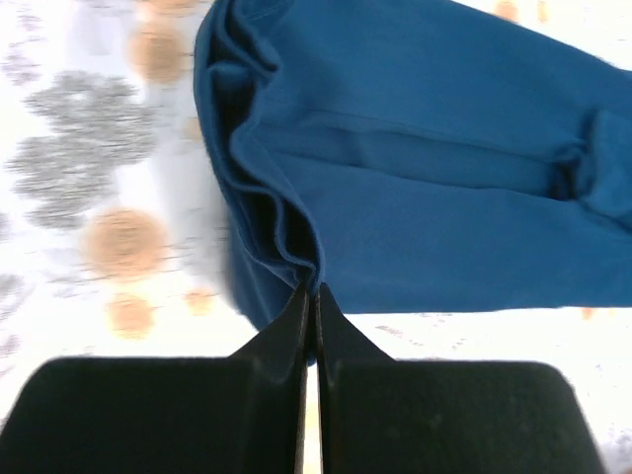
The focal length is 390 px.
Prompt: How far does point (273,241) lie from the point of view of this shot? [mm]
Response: 145 millimetres

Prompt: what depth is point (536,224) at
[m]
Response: 0.315 metres

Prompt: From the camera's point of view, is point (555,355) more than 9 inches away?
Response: yes

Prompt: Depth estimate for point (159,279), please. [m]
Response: 0.224 metres

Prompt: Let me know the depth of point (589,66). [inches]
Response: 12.3 inches

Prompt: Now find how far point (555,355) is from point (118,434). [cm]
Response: 42.9 centimetres

